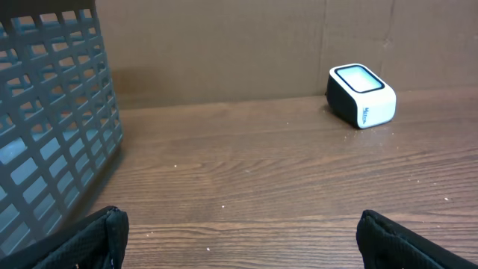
The physical width of the scanner comes out to 10.4 centimetres.
The length of the scanner is about 14.8 centimetres.
Looking through the camera, the basket is about 25.1 centimetres away.
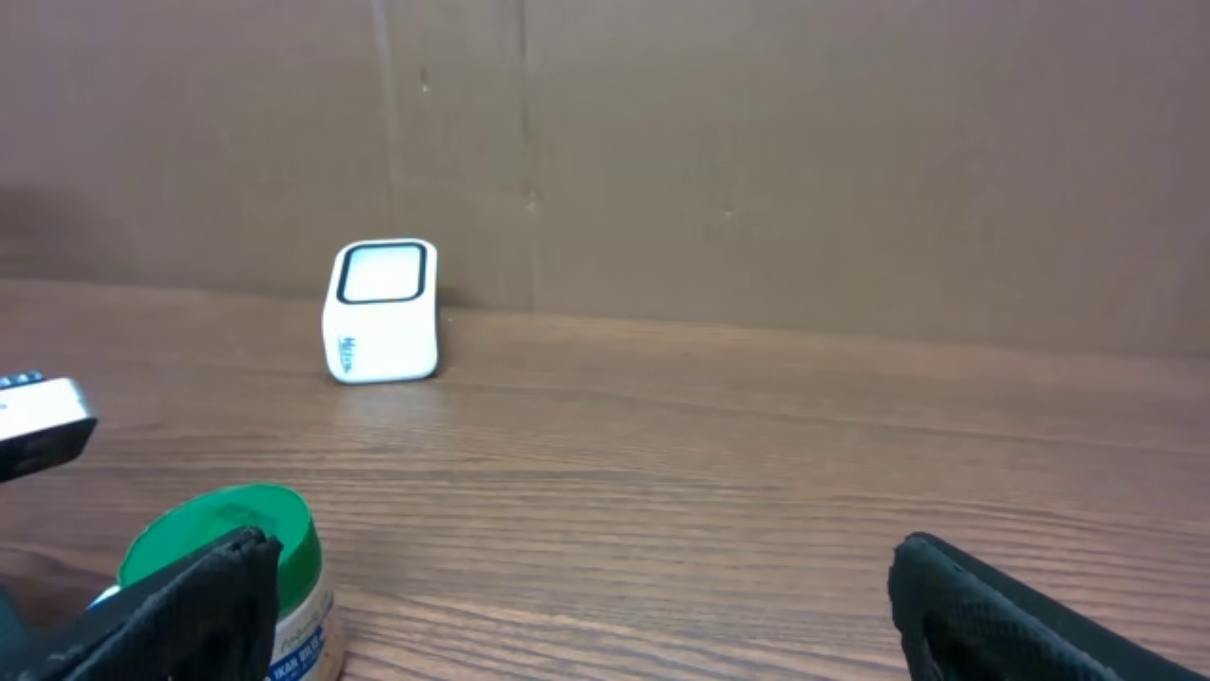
Looking through the camera, the jar is about 25.4 centimetres away.
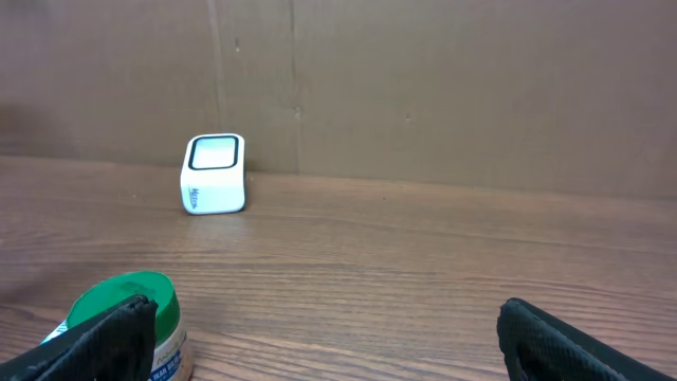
Looking through the camera, the scanner is about 50.4 centimetres away.
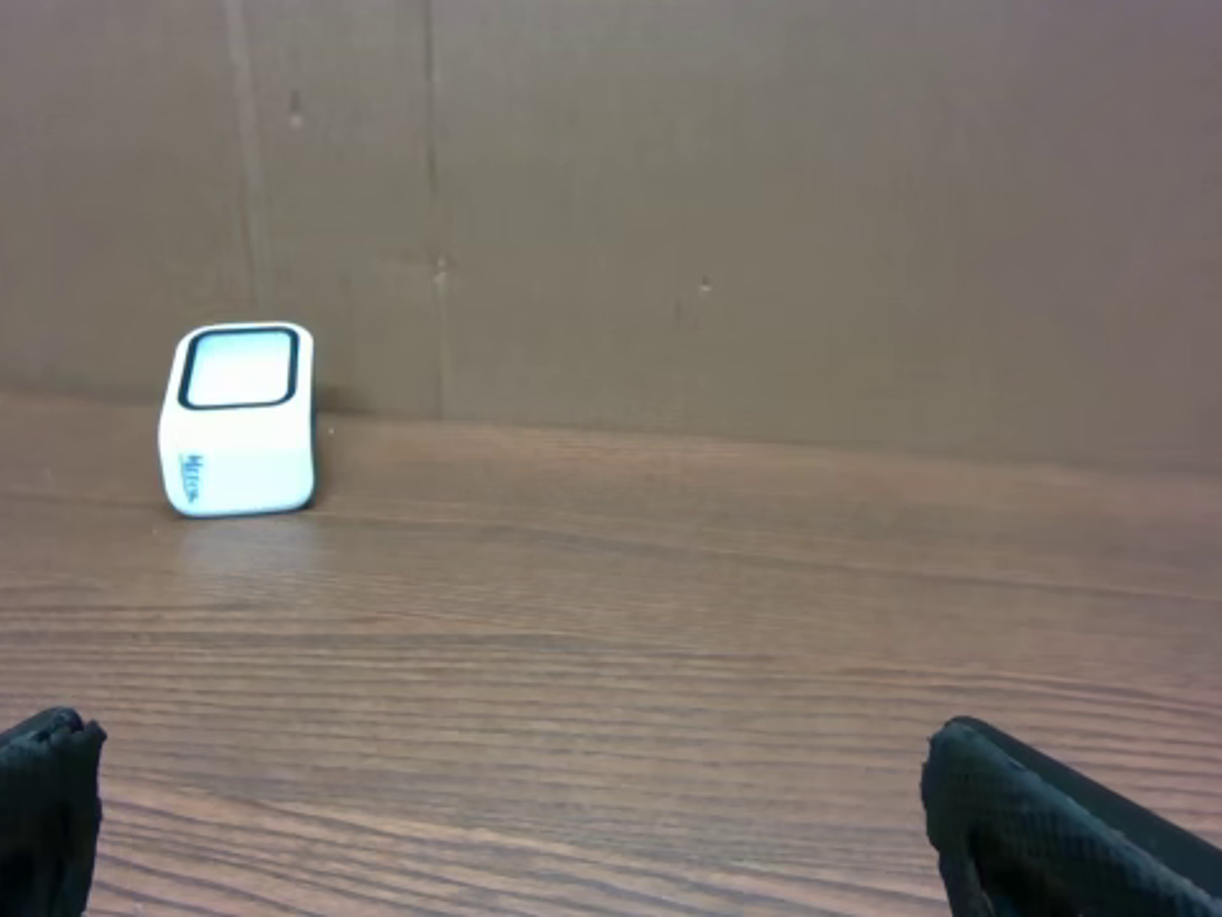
Looking through the camera, the scanner is about 50.3 centimetres away.
